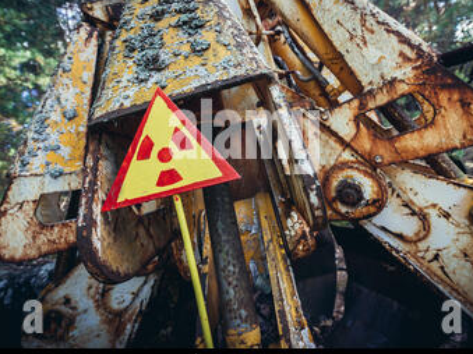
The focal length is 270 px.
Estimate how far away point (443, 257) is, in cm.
73.2
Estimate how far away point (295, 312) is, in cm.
74.6
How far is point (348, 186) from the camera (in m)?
0.783
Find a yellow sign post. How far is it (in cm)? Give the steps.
Position in the image: (169, 174)
Edges: (158, 88), (208, 347)
Span in the image = √((208 - 158)² + (347 - 88)²) = 264 px
Actual span ≈ 58.0 cm
Depth = focal length · actual span / span in the image = 270 · 58.0 / 264 = 59.3 cm
